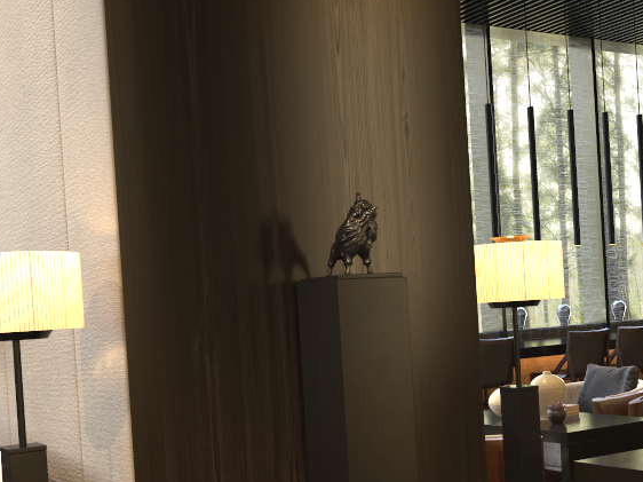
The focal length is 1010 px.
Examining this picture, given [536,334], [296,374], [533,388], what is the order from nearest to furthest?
[296,374] → [533,388] → [536,334]

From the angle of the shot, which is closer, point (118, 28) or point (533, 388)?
point (118, 28)

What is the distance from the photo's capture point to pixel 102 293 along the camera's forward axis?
121 inches

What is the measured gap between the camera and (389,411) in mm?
2905

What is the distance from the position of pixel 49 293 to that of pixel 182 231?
0.44 meters

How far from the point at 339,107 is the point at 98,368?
43.7 inches

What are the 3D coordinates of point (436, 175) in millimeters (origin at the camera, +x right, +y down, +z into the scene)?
(387, -218, 3430)

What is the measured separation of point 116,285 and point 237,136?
57 cm

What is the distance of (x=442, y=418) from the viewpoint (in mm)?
3356

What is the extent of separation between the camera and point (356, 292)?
2886 mm

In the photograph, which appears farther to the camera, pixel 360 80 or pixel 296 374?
pixel 360 80

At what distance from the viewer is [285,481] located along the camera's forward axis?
120 inches

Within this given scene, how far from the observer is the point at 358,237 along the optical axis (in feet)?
9.64

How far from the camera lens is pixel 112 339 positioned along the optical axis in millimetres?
2999

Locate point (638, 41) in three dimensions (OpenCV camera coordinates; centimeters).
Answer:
(362, -226, 1167)

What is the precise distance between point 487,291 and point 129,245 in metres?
1.35

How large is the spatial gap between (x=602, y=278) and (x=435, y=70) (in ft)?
27.1

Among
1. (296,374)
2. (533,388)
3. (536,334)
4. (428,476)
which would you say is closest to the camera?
(296,374)

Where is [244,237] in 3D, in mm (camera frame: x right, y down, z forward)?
(-230, -9, 3044)

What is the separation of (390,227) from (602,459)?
3.84 feet

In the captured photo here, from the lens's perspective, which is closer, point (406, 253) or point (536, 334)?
point (406, 253)

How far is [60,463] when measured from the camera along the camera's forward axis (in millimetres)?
3524

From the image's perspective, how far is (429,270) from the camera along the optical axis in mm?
3381
